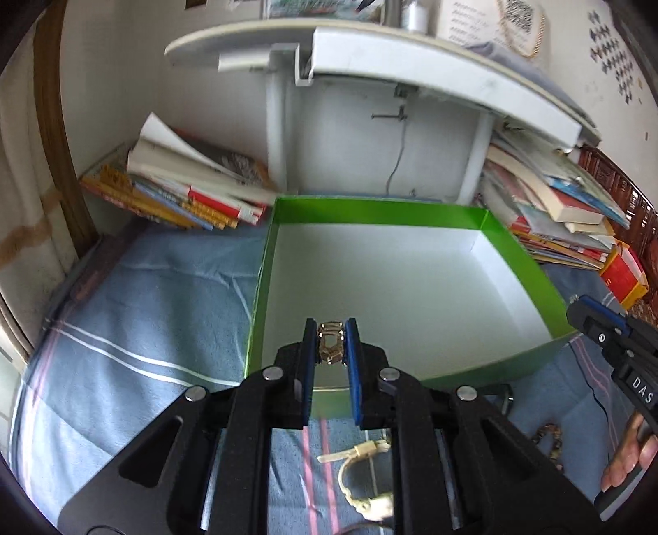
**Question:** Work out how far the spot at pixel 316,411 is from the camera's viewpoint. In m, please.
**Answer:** 0.141 m.

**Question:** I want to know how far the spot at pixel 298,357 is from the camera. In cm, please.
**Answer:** 8.5 cm.

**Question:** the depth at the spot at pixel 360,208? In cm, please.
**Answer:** 27.4 cm.

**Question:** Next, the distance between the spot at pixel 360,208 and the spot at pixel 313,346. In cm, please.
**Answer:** 20.5 cm.

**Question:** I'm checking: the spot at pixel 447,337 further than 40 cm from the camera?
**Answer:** No.

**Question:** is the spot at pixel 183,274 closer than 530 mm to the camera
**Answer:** Yes.

